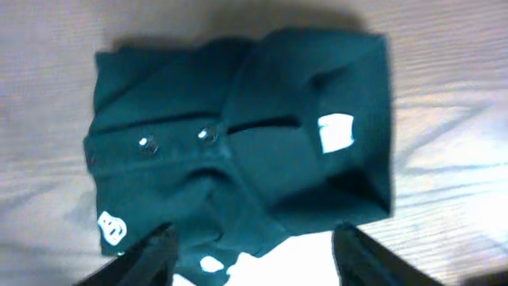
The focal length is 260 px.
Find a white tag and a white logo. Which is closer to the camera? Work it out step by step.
White tag: pixel (335, 132), depth ≈ 21.7 cm
White logo: pixel (112, 227), depth ≈ 19.0 cm
Comparison: 19.0 < 21.7
Closer: white logo
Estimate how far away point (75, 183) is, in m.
0.23
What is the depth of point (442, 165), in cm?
25.9
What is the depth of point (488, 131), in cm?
25.6
